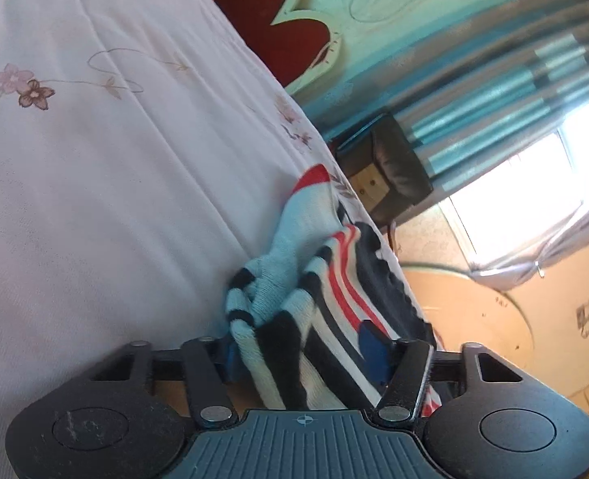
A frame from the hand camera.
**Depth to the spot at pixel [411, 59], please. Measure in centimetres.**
120.7 centimetres

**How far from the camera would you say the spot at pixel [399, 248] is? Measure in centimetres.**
172.5 centimetres

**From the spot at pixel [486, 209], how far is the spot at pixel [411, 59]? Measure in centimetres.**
93.2 centimetres

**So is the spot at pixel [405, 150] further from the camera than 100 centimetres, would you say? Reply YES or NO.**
YES

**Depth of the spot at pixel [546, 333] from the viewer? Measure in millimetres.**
1595 millimetres

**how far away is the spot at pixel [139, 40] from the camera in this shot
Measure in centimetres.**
15.3 centimetres

